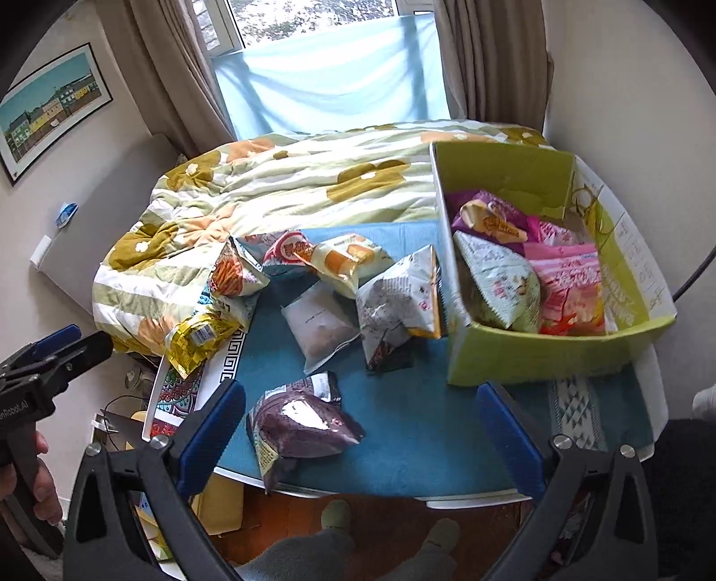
- depth to the teal tablecloth at <416, 402> (millimeters): 276
- dist the teal tablecloth at <416, 402> to the grey-white crumpled packet at <398, 309> (millimeters): 105
- nearer of the grey-white crumpled packet at <398, 309> and the lime-green cardboard box at <560, 353>: lime-green cardboard box
- depth to pixel <469, 160> (millimeters): 322
- sensor-to-pixel <413, 409> distance (millimeters): 272
- camera depth of pixel <415, 435> (millimeters): 254
